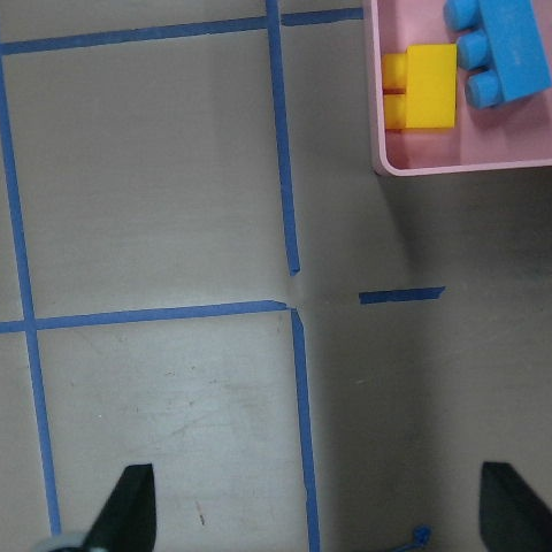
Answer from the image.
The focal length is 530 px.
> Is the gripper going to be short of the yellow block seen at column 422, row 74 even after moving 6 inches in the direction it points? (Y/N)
Y
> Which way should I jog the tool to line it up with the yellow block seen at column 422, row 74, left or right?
right
